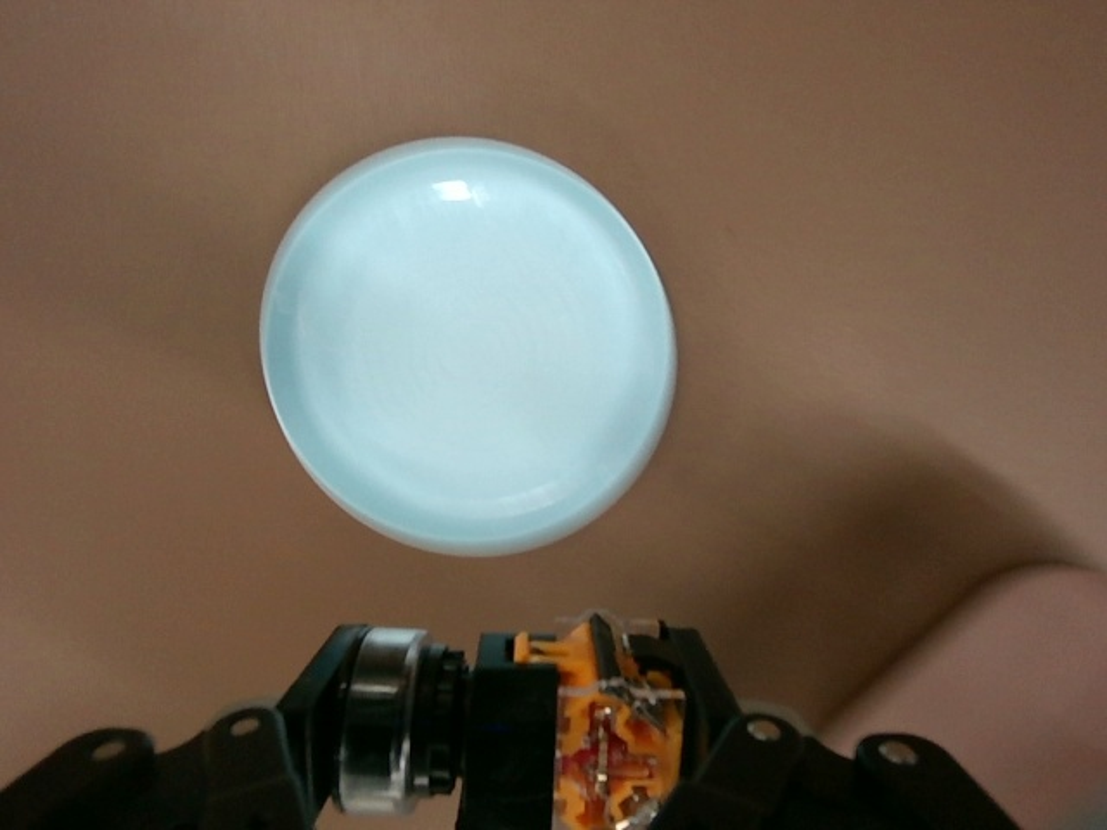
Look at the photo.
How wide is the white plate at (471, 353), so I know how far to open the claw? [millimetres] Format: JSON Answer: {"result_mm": 195}
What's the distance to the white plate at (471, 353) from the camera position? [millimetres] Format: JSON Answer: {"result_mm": 320}
